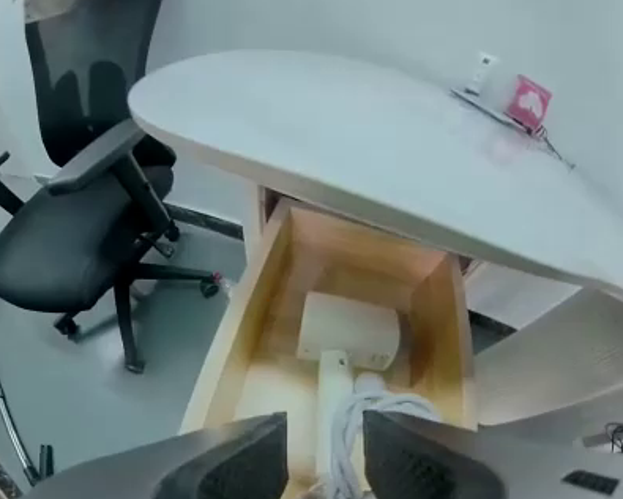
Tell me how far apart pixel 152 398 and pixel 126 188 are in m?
0.615

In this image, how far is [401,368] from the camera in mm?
251

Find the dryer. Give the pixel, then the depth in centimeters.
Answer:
(347, 327), 21.5 centimeters

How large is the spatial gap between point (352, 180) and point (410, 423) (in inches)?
3.65

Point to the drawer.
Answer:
(249, 318)

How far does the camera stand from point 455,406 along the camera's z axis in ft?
0.507

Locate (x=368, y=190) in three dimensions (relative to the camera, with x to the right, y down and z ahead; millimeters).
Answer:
(18, -20, 78)

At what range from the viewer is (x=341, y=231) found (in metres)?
0.279

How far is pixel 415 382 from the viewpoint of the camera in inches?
9.03

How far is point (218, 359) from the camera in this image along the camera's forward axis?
153 millimetres

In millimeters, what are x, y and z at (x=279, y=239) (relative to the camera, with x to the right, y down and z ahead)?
(-34, -11, 256)

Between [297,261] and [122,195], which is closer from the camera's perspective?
[297,261]

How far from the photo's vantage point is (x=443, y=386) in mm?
182

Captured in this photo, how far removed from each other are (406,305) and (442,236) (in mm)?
263

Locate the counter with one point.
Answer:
(384, 150)

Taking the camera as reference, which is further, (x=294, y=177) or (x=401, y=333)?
(x=401, y=333)

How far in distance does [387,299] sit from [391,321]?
0.307 ft

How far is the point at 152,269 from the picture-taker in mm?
744

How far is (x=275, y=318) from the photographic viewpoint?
0.284m

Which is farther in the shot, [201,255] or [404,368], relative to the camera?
[201,255]
